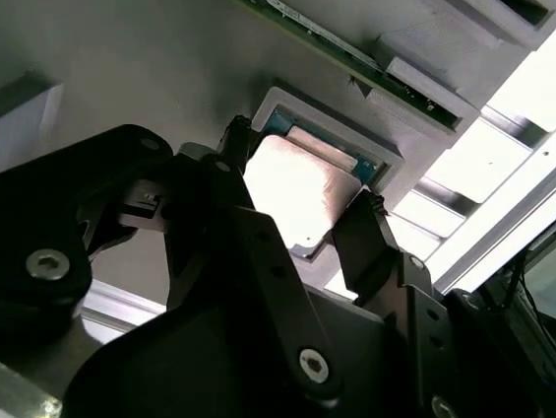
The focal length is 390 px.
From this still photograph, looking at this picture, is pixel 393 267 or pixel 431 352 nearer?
pixel 431 352

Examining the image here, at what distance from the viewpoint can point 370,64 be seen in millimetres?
121

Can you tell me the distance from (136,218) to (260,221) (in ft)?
0.108

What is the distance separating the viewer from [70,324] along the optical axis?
6.4 cm

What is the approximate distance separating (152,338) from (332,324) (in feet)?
0.122

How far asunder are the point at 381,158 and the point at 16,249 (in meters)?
0.119

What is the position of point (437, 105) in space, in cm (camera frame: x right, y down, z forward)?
(5.2, -3.3, 12.6)

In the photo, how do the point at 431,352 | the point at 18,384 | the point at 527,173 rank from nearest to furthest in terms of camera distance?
1. the point at 18,384
2. the point at 431,352
3. the point at 527,173

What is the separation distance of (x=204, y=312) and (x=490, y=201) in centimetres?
15.5

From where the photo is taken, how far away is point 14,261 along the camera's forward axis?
0.060 meters

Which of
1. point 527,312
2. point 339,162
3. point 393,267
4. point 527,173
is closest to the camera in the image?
point 393,267

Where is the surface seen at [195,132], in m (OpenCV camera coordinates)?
(-0.033, -0.030, 0.153)

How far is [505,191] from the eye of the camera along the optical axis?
0.176 m

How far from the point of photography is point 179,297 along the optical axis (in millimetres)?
96

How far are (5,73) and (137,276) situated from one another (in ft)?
0.347

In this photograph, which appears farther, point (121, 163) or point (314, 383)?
point (121, 163)

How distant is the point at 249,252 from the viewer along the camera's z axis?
8.0 centimetres

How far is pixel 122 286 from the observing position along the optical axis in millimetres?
201

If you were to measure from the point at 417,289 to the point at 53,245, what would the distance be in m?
0.084

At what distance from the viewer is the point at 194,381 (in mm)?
60

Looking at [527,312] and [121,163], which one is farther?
[527,312]

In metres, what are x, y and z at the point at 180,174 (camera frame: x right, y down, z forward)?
(-0.027, -0.009, 0.107)

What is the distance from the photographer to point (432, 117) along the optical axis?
0.401 ft
